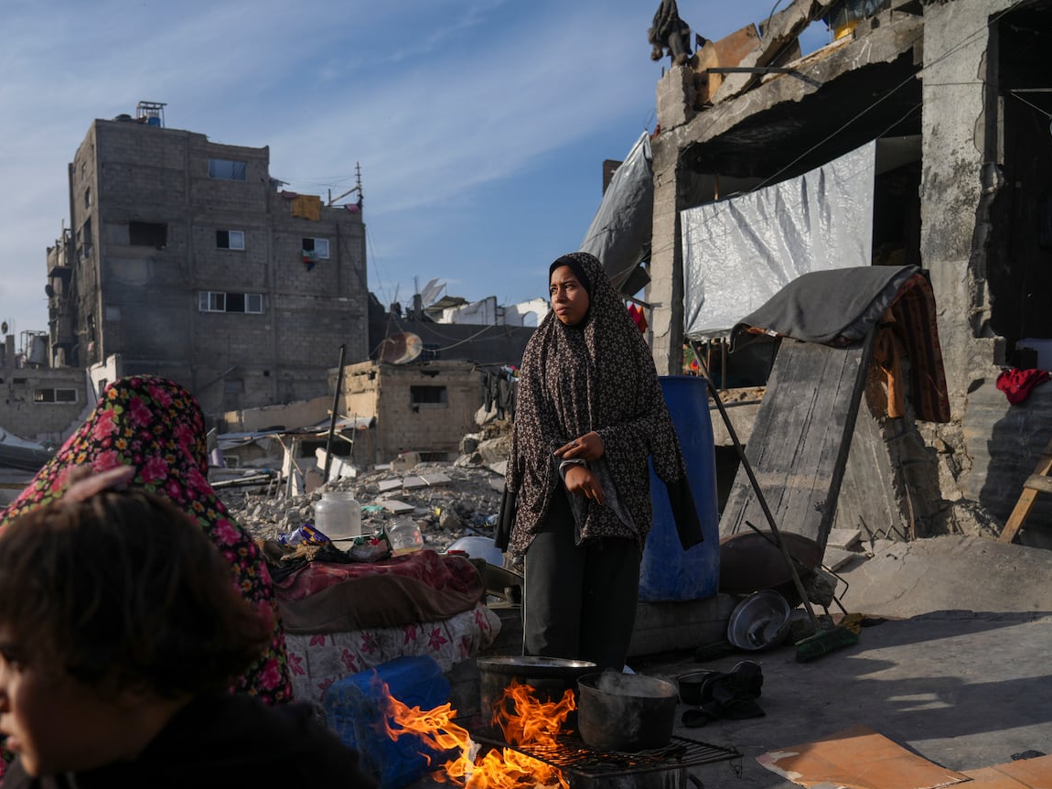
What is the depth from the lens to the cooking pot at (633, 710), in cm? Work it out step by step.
Opposite edges: (576, 709), (676, 709)
Real size across the line of sight ≈ 29.4 cm
Size in pixels = 676 - 576 = 100 px
Focal length ≈ 910 px
Depth = focal length × real size / size in pixels = 910 × 29.4 / 100 = 267.5 cm
